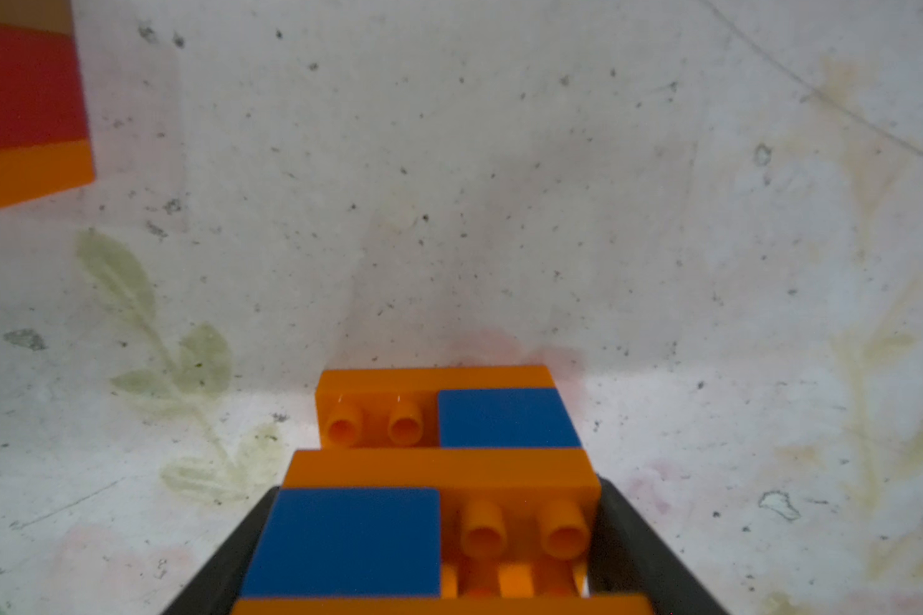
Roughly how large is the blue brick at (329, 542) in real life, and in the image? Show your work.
Real span ≈ 3.2 cm
Edge pixels: (258, 543), (439, 542)
Span in pixels = sqrt((439 - 258)^2 + (543 - 542)^2) = 181 px
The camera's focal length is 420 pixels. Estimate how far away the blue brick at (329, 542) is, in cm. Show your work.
Distance from the camera = focal length * real span / span in pixels = 420 * 3.2 / 181 = 7.4 cm
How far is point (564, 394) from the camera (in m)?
0.12
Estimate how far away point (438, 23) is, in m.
0.09
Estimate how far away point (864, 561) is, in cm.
15.3
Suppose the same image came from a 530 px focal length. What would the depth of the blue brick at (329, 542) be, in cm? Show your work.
Distance from the camera = focal length * real span / span in pixels = 530 * 3.2 / 181 = 9.4 cm
